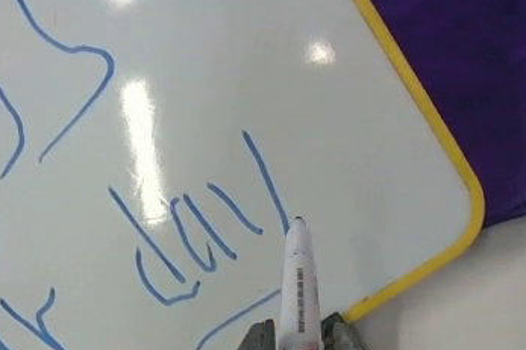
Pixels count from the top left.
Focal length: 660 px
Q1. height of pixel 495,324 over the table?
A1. 0 millimeters.

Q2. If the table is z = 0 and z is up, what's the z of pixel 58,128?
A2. 140 millimeters.

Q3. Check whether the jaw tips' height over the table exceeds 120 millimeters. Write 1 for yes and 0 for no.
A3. 1.

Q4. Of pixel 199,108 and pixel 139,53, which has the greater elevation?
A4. Pixel 139,53.

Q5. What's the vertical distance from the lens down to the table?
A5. 274 millimeters.

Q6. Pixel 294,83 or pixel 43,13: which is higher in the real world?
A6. Pixel 43,13.

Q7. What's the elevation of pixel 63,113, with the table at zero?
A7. 143 millimeters.

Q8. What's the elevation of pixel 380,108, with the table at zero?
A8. 89 millimeters.

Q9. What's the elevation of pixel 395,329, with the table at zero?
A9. 0 millimeters.

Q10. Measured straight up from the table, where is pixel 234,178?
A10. 94 millimeters.

